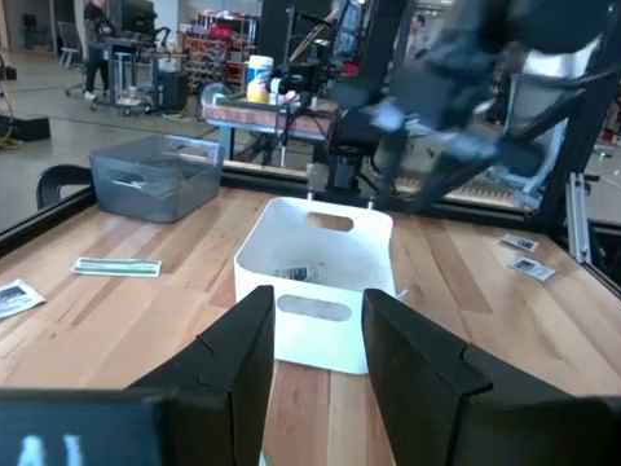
Q: distance from fingertips to the tray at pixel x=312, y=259 in millimetres? A rough figure will do. Answer in a sentence.
A: I'd put it at 398 millimetres.
